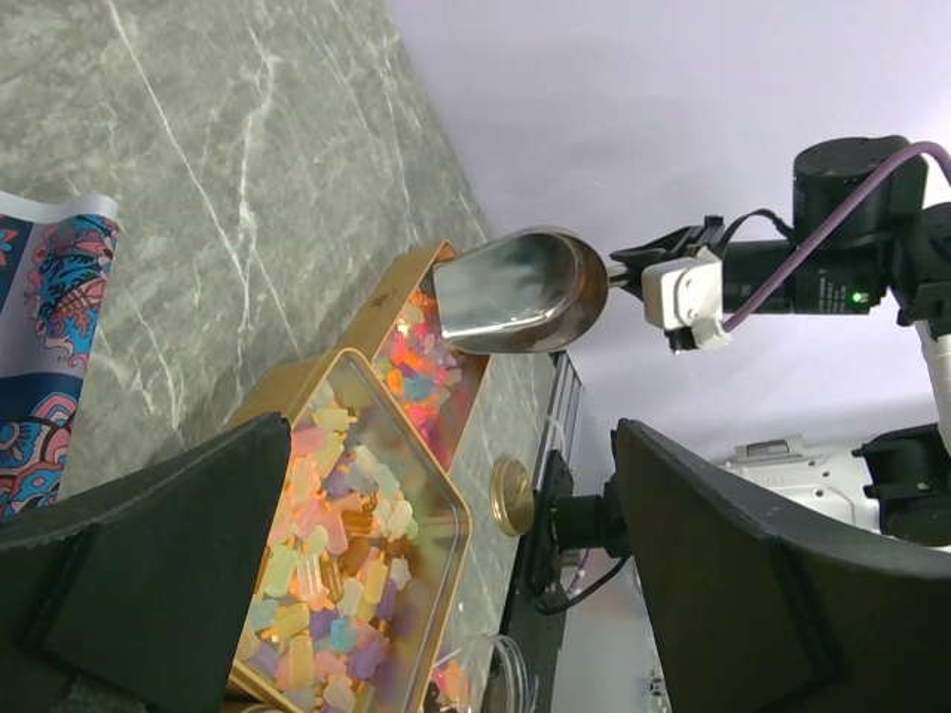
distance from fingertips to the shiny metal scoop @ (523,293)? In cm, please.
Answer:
38.0
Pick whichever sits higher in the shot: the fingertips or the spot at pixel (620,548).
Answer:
the fingertips
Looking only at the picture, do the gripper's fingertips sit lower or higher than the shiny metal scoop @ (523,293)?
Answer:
lower
